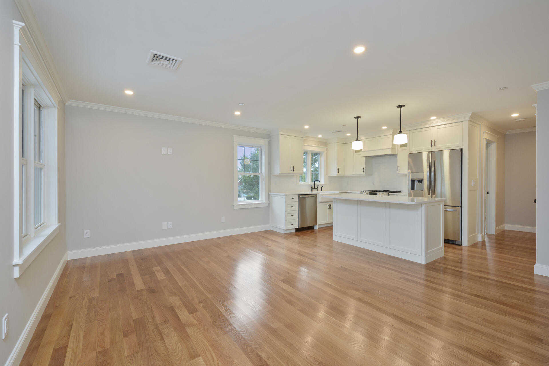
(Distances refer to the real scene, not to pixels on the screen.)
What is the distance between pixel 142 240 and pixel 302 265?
290cm

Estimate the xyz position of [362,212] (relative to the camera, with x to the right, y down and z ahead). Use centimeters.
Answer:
(158, 52, 437)

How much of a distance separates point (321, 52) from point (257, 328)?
255 cm

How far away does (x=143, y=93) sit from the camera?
347 cm

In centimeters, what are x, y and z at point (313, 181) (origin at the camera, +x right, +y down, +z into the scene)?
(114, -5, 713)

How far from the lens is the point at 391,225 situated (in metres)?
3.92

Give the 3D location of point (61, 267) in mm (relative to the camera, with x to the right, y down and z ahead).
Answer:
(-2856, 1135, 3285)

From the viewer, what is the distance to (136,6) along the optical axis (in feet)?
5.74

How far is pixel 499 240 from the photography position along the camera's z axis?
16.1 ft

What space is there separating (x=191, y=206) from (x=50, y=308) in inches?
106

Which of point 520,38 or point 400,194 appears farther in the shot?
point 400,194

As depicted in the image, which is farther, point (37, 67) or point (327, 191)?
point (327, 191)

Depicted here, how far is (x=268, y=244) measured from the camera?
15.2 feet

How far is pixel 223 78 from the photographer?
9.75 feet

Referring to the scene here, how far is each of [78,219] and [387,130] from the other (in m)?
6.42

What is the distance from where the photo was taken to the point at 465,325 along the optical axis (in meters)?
2.02

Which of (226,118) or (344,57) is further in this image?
(226,118)

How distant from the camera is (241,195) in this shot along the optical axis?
5672mm

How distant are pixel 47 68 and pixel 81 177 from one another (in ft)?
6.18

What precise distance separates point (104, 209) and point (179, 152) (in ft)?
5.20

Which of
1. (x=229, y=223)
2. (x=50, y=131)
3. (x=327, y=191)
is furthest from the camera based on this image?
(x=327, y=191)

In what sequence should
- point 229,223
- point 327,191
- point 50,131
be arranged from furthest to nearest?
point 327,191
point 229,223
point 50,131

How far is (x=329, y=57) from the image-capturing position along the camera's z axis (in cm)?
245
